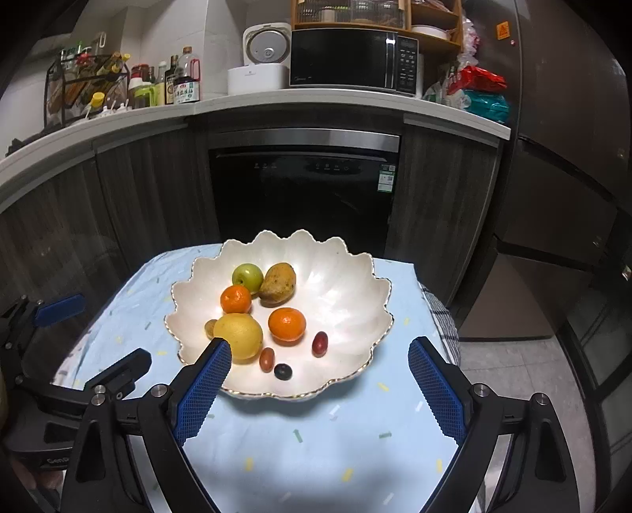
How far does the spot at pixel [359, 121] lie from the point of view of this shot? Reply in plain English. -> The spot at pixel [359, 121] sits about 57.3 centimetres away.
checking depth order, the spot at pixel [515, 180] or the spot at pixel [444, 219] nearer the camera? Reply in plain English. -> The spot at pixel [515, 180] is closest.
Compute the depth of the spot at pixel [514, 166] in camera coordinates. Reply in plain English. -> Close to 49.4 centimetres.
